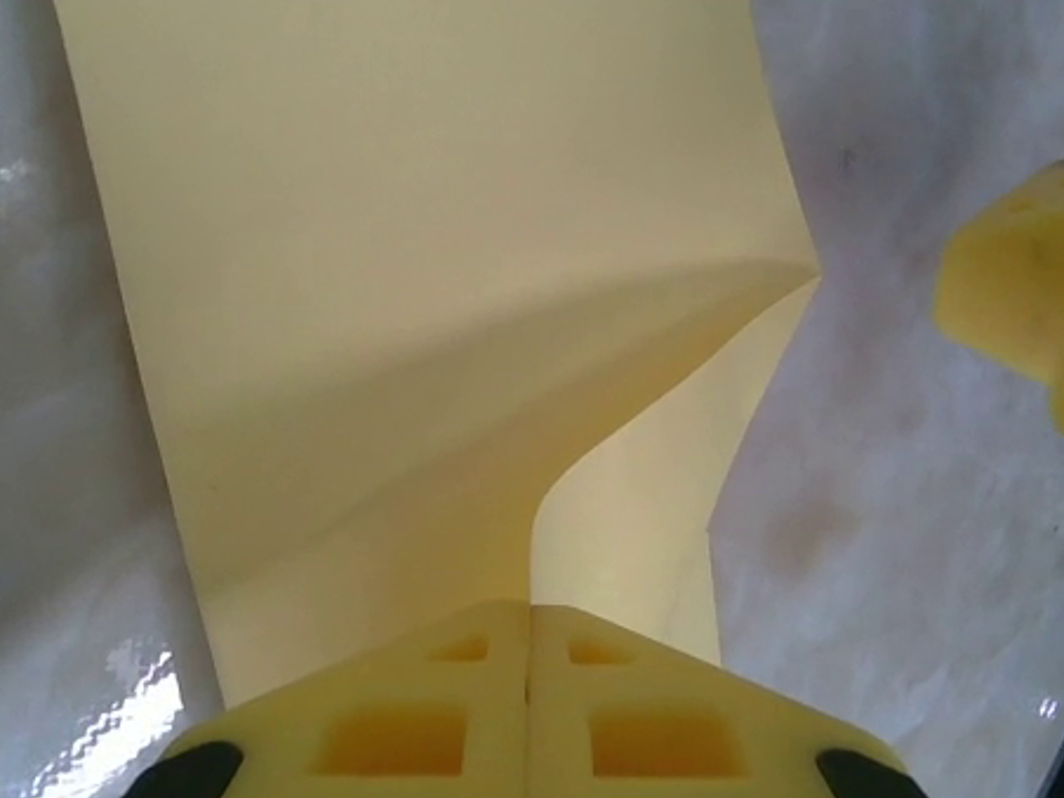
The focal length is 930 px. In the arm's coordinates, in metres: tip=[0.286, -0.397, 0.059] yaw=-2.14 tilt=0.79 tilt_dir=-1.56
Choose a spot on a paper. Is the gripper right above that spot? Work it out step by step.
Paper: pixel (453, 213)
Where the gripper would land: (340, 555)
Gap right in the image ≈ 0.018 m
Gap up in the image ≈ 0.046 m
Image right, in the arm's axes = (cos(yaw), sin(yaw)) = (cos(-2.14), sin(-2.14)) = (-0.539, -0.842)
Image up, in the arm's axes = (-sin(yaw), cos(yaw)) = (0.842, -0.539)
Move = gap right × image right + gap up × image up = 0.018 × (-0.539, -0.842) + 0.046 × (0.842, -0.539) = (0.029, -0.040) m
New position = tip + move = (0.286, -0.397) + (0.029, -0.040) = (0.315, -0.437) m
Distance to move = √(0.029² + (-0.040)²) = 0.049 m
Lined up (within 0.02 m)? 0.049 ≥ 0.02, so no
